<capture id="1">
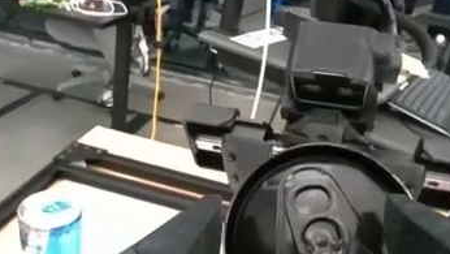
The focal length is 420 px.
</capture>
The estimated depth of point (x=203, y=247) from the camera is 0.083 m.
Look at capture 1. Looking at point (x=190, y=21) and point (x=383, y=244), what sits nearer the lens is point (x=383, y=244).
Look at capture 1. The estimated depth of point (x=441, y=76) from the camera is 1.170 m.
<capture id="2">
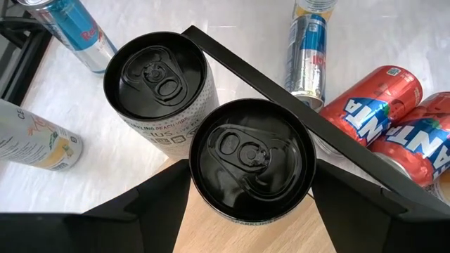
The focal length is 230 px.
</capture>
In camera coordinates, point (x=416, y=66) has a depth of 0.333 m.
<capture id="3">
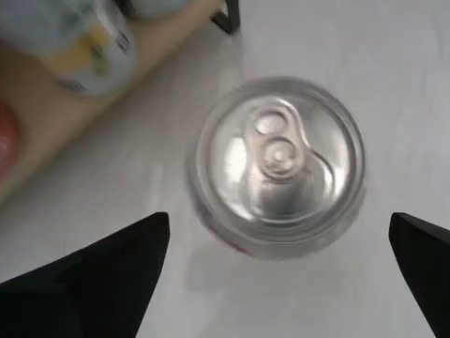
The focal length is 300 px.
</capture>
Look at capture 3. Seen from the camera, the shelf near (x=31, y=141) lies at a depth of 0.183 m.
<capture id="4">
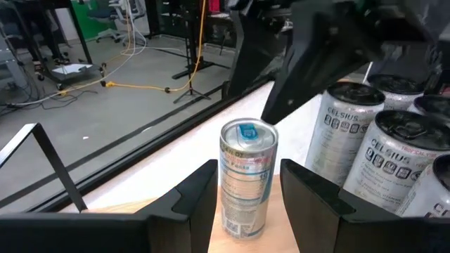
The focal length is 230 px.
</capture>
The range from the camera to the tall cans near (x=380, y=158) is 0.171 m.
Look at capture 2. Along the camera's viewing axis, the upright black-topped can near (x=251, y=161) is 0.097 m out.
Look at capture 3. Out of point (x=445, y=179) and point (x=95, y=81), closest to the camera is point (x=95, y=81).
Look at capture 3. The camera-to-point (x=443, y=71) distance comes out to 0.222 m.
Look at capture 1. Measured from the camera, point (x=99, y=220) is 0.582 m away.
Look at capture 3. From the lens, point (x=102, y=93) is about 0.183 m away.
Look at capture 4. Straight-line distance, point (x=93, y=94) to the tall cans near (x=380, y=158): 2.898 m.
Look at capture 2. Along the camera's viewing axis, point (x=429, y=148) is 0.225 m out.
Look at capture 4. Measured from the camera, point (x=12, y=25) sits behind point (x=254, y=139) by 2.454 m.
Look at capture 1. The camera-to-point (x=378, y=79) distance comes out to 0.225 m.
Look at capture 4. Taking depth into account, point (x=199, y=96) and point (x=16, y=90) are 2.015 m apart.
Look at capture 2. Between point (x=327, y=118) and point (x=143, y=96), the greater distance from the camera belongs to point (x=327, y=118).
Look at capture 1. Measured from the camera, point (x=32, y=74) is 3.038 m away.
